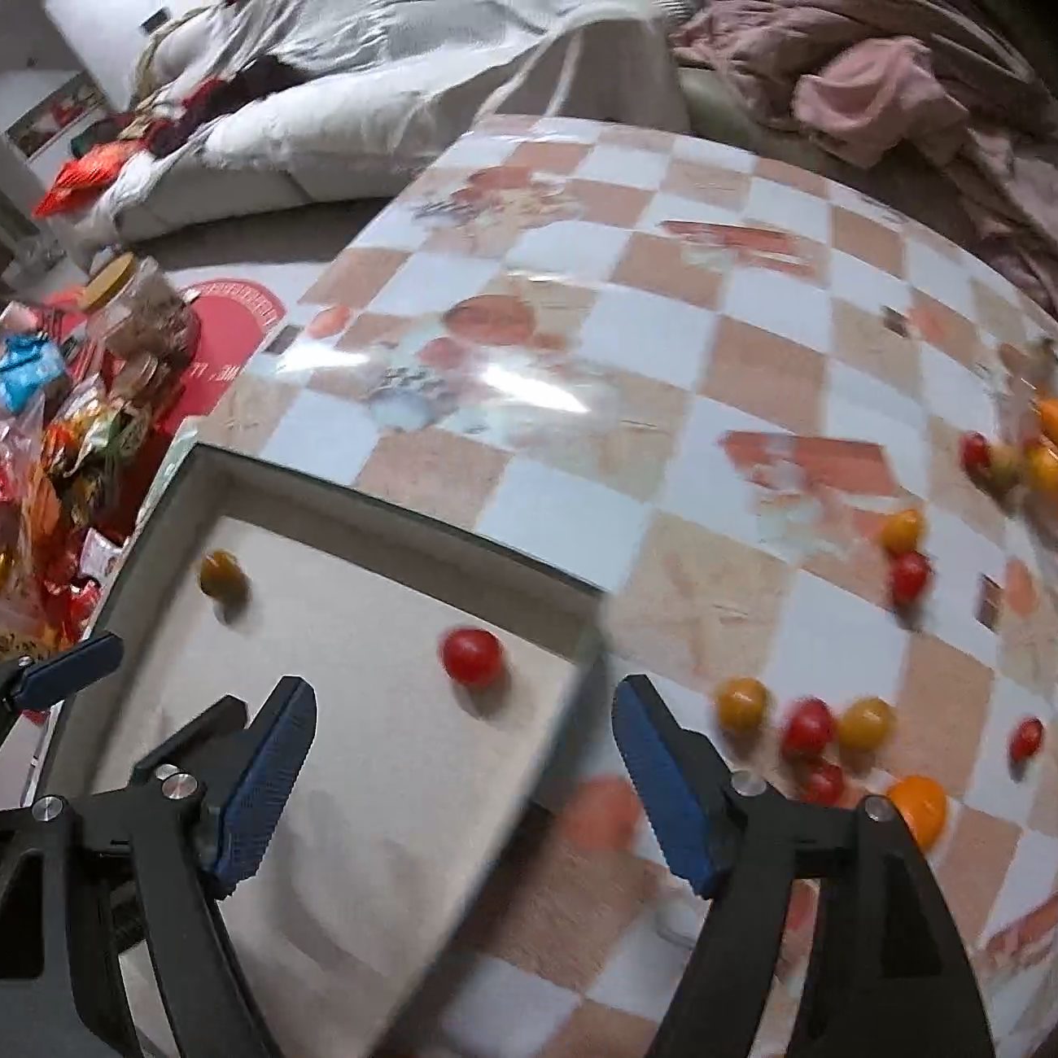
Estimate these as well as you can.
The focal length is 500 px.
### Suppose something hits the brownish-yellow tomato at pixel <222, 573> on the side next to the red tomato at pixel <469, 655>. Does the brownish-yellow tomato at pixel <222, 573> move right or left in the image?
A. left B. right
A

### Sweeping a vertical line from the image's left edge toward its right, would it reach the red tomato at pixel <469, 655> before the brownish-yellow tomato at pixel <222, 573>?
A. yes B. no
B

